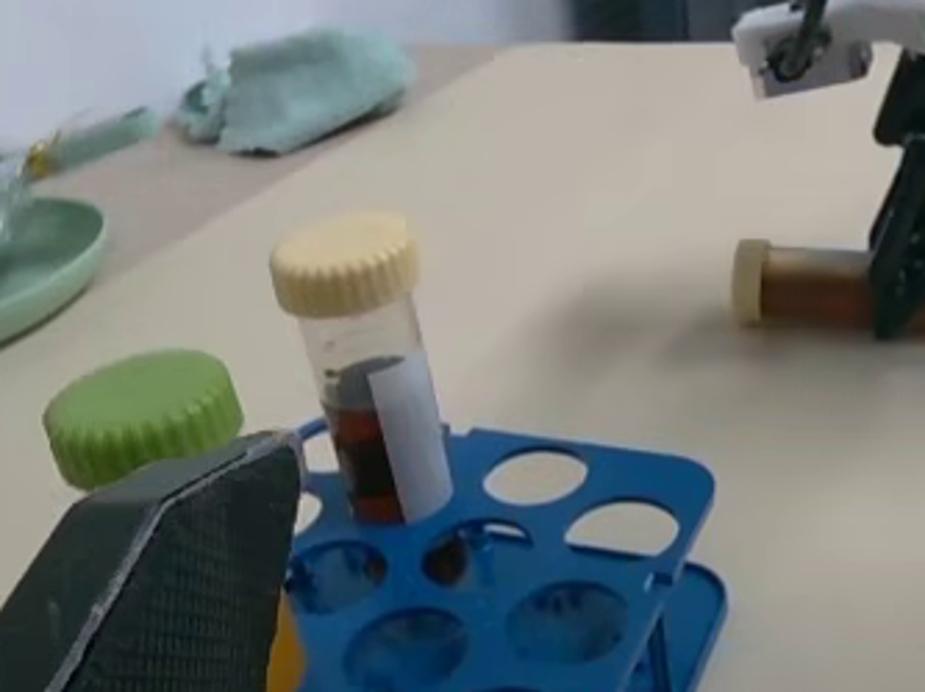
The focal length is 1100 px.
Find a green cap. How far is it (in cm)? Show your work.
Location: (168, 404)
Endpoints: (50, 444), (231, 384)
Size in the image = sqrt((231 - 50)^2 + (444 - 384)^2) = 191 px
Real size: about 3.3 cm
Distance = focal length * real size / size in the image = 1100 * 3.3 / 191 = 19.0 cm
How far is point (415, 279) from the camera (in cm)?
25.8
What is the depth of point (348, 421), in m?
0.267
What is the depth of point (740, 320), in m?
0.450
